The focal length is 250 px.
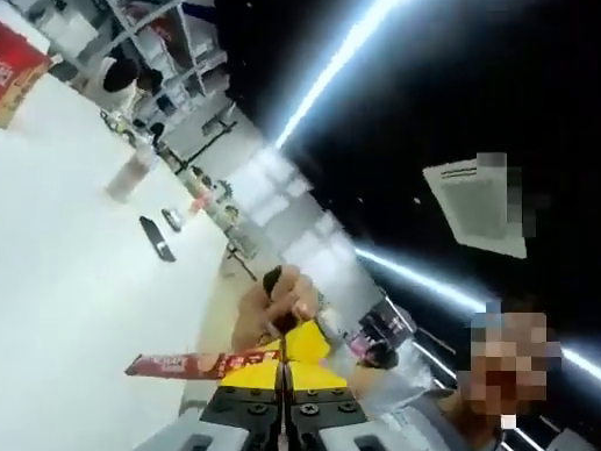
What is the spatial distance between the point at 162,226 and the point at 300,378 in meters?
0.84

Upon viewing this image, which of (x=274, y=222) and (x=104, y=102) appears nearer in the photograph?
(x=104, y=102)

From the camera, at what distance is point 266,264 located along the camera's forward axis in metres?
5.23

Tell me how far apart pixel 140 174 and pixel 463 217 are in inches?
95.03

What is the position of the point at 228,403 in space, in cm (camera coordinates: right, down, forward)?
(-2.3, 5.8, 6.2)

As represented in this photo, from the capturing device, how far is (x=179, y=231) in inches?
35.79

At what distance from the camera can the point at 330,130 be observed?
3292 millimetres

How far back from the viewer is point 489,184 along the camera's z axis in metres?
1.44

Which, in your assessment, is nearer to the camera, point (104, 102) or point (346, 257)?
point (104, 102)

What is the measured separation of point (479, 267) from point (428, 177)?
4.262ft

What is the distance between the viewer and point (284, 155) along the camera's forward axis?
17.415ft

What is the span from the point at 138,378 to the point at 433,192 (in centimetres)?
254.4

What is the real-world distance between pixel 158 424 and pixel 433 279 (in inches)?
155.65

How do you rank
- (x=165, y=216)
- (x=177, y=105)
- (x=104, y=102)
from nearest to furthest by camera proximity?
1. (x=165, y=216)
2. (x=104, y=102)
3. (x=177, y=105)

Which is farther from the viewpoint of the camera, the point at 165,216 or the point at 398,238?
the point at 398,238

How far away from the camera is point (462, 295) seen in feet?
9.14

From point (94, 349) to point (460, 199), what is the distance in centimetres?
240.4

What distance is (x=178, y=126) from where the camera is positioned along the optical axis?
4281 mm

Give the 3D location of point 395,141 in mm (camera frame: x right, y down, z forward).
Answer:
(1004, -906, 2358)

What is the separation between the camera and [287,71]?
9.638 ft

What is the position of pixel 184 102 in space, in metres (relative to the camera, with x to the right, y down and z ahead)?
(-2.008, -2.223, 3.611)

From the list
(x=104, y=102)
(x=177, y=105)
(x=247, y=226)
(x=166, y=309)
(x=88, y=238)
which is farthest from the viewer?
(x=247, y=226)

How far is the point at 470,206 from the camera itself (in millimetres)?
1788
